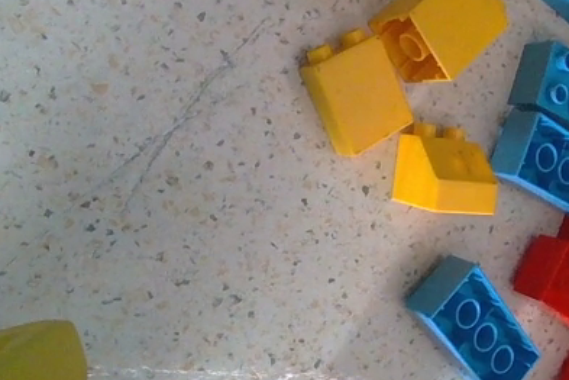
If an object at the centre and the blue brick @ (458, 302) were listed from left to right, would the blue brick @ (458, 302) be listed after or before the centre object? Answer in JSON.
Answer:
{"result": "after"}
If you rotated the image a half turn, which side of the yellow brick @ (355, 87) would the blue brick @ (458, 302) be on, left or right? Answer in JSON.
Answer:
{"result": "left"}
